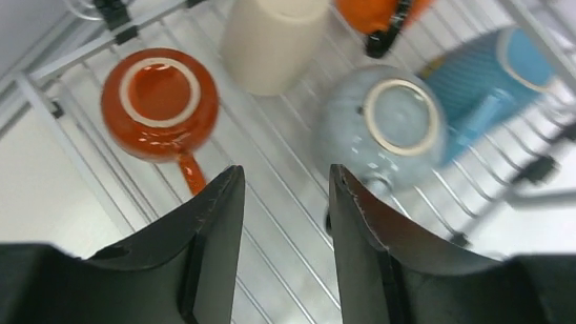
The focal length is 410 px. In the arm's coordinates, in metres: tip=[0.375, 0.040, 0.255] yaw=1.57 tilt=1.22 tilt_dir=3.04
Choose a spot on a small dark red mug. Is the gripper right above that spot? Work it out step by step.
Small dark red mug: pixel (160, 102)
Spot straight below the gripper: (221, 227)
Error right in the picture ≈ -0.054 m
Error up in the picture ≈ 0.071 m
Picture right, in the arm's axes = (cos(yaw), sin(yaw)) = (cos(1.57), sin(1.57)) = (0.001, 1.000)
Picture up, in the arm's axes = (-sin(yaw), cos(yaw)) = (-1.000, 0.001)
Move = error right * picture right + error up * picture up = -0.054 * (0.001, 1.000) + 0.071 * (-1.000, 0.001) = (-0.071, -0.054) m
Goal = tip + move = (0.375, 0.040) + (-0.071, -0.054) = (0.304, -0.014) m
Length of the move = sqrt((-0.071)^2 + (-0.054)^2) = 0.089 m
Lined up (within 0.02 m)? 0.089 >= 0.02, so no
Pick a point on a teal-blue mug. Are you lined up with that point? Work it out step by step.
Teal-blue mug: pixel (493, 80)
Spot straight below the gripper: (221, 227)
Error right in the picture ≈ 0.173 m
Error up in the picture ≈ 0.093 m
Picture right, in the arm's axes = (cos(yaw), sin(yaw)) = (cos(1.57), sin(1.57)) = (0.001, 1.000)
Picture up, in the arm's axes = (-sin(yaw), cos(yaw)) = (-1.000, 0.001)
Move = error right * picture right + error up * picture up = 0.173 * (0.001, 1.000) + 0.093 * (-1.000, 0.001) = (-0.093, 0.173) m
Goal = tip + move = (0.375, 0.040) + (-0.093, 0.173) = (0.282, 0.213) m
Length of the move = sqrt((-0.093)^2 + 0.173^2) = 0.196 m
Lined up (within 0.02 m)? 0.196 >= 0.02, so no
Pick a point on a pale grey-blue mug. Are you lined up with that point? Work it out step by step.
Pale grey-blue mug: pixel (383, 127)
Spot straight below the gripper: (221, 227)
Error right in the picture ≈ 0.089 m
Error up in the picture ≈ 0.055 m
Picture right, in the arm's axes = (cos(yaw), sin(yaw)) = (cos(1.57), sin(1.57)) = (0.001, 1.000)
Picture up, in the arm's axes = (-sin(yaw), cos(yaw)) = (-1.000, 0.001)
Move = error right * picture right + error up * picture up = 0.089 * (0.001, 1.000) + 0.055 * (-1.000, 0.001) = (-0.055, 0.089) m
Goal = tip + move = (0.375, 0.040) + (-0.055, 0.089) = (0.320, 0.129) m
Length of the move = sqrt((-0.055)^2 + 0.089^2) = 0.105 m
Lined up (within 0.02 m)? 0.105 >= 0.02, so no
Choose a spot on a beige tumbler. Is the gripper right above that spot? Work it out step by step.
Beige tumbler: pixel (275, 22)
Spot straight below the gripper: (221, 227)
Error right in the picture ≈ 0.013 m
Error up in the picture ≈ 0.113 m
Picture right, in the arm's axes = (cos(yaw), sin(yaw)) = (cos(1.57), sin(1.57)) = (0.001, 1.000)
Picture up, in the arm's axes = (-sin(yaw), cos(yaw)) = (-1.000, 0.001)
Move = error right * picture right + error up * picture up = 0.013 * (0.001, 1.000) + 0.113 * (-1.000, 0.001) = (-0.113, 0.013) m
Goal = tip + move = (0.375, 0.040) + (-0.113, 0.013) = (0.262, 0.053) m
Length of the move = sqrt((-0.113)^2 + 0.013^2) = 0.114 m
Lined up (within 0.02 m)? 0.114 >= 0.02, so no
